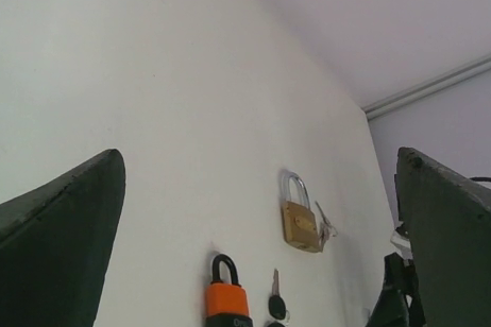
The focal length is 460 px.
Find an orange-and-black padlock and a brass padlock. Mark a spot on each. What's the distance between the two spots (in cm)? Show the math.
Orange-and-black padlock: pixel (230, 323), depth ~ 37.2 cm
Brass padlock: pixel (301, 233), depth ~ 55.0 cm
Gap across the image ~ 7.6 cm
Depth gap = 55.0 - 37.2 = 17.8 cm
Distance = sqrt(gap across the image**2 + depth gap**2) = sqrt(7.6**2 + 17.8**2) = 19.4 cm
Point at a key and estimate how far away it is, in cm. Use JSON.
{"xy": [280, 312], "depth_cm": 46.2}
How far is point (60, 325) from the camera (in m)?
0.101
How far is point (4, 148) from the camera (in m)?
0.294
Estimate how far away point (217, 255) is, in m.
0.427
